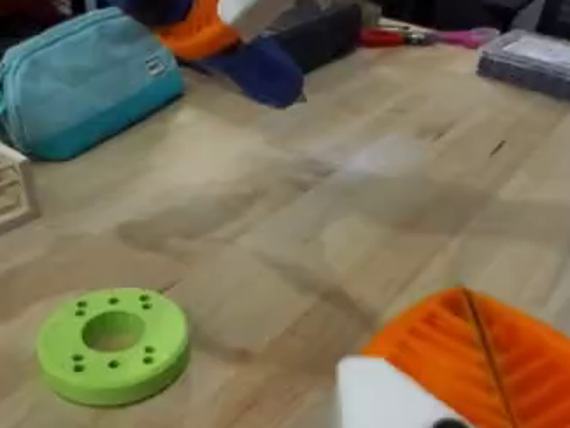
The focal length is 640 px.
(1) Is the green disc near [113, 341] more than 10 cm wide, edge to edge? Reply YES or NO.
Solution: NO
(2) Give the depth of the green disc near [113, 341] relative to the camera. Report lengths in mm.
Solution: 402 mm.
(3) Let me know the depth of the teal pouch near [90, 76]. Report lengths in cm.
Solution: The depth is 60.3 cm.
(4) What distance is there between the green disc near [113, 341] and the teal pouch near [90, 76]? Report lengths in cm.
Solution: About 31.8 cm apart.
